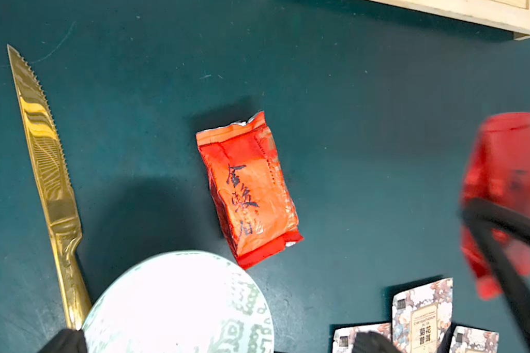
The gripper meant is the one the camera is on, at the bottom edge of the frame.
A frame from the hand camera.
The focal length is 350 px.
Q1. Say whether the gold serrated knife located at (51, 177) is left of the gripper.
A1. yes

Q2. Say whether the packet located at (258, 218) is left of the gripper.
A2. no

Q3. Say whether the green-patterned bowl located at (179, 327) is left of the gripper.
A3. yes

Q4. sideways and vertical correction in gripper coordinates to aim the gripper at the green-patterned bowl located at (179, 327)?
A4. left by 2.9 cm, then down by 12.3 cm

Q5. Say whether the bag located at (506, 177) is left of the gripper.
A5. no

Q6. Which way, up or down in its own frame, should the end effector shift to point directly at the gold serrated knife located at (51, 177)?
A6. down

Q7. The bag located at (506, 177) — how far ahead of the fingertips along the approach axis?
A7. 8.2 cm

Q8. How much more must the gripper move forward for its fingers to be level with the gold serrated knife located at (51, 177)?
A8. 12.9 cm

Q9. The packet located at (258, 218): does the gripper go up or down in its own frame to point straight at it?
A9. down

